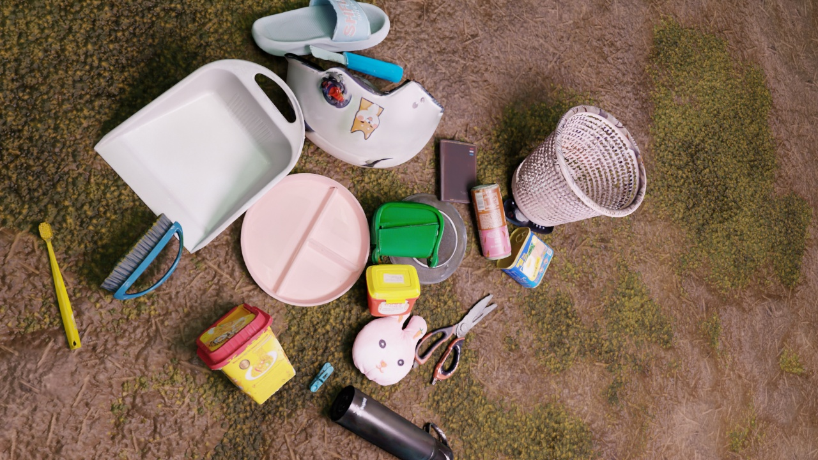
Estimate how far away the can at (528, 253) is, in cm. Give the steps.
Edge pixels: (536, 235), (514, 279)
Real span across the view ≈ 10.3 cm
Span in pixels = √((536 - 514)² + (279 - 235)²) = 49 px
Focal length ≈ 590 px
Distance from the camera = focal length × real span / span in pixels = 590 × 10.3 / 49 = 124.0 cm
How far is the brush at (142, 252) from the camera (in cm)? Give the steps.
Edge pixels: (180, 224), (115, 297)
Real span across the view ≈ 14.8 cm
Span in pixels = √((180 - 115)² + (297 - 224)²) = 98 px
Distance from the camera = focal length × real span / span in pixels = 590 × 14.8 / 98 = 89.1 cm
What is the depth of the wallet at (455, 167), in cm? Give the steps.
Edge pixels: (457, 140), (457, 202)
Real span across the view ≈ 12.3 cm
Span in pixels = 202 - 140 = 62 px
Distance from the camera = focal length × real span / span in pixels = 590 × 12.3 / 62 = 117.0 cm
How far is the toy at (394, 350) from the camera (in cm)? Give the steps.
Edge pixels: (356, 335), (424, 335)
Real span across the view ≈ 12.3 cm
Span in pixels = 424 - 356 = 68 px
Distance from the camera = focal length × real span / span in pixels = 590 × 12.3 / 68 = 106.7 cm
